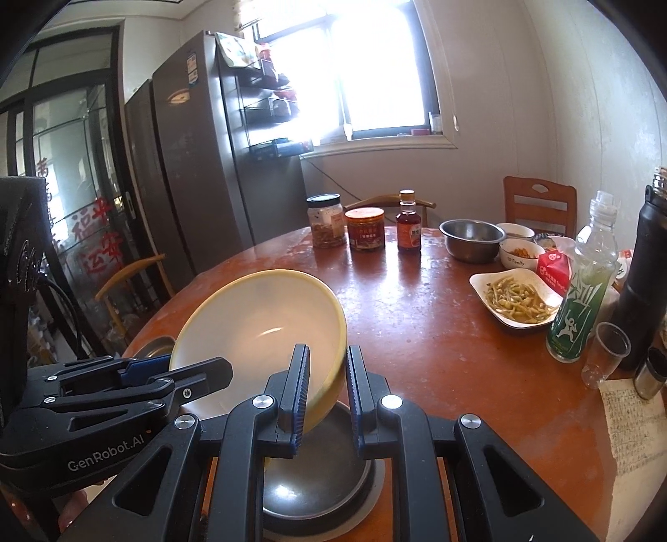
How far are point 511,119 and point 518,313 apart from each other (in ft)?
4.045

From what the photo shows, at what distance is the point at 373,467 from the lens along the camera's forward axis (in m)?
0.168

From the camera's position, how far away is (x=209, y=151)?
906 mm

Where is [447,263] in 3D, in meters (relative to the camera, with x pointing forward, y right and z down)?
(0.544, 0.269, -0.051)

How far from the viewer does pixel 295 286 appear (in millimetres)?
168

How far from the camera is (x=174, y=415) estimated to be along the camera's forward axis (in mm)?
82

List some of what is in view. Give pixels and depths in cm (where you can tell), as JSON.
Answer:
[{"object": "metal bowl", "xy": [309, 480], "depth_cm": 17.0}, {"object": "plastic cup", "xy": [609, 355]}, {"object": "green bottle", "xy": [584, 292]}]

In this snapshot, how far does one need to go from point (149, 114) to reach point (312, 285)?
1644 mm

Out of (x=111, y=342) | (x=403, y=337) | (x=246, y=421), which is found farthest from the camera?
(x=111, y=342)

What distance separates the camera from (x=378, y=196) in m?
1.374

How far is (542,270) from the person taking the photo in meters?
0.361

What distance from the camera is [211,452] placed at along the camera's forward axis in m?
0.063

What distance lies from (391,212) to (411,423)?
1.423 m

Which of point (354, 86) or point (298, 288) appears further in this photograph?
point (354, 86)

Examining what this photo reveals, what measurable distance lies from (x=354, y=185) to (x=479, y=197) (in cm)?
72.6

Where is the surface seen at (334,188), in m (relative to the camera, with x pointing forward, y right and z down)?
(1.480, 0.031, -0.587)

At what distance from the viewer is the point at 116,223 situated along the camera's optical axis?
127.6cm

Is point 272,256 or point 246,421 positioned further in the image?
point 272,256
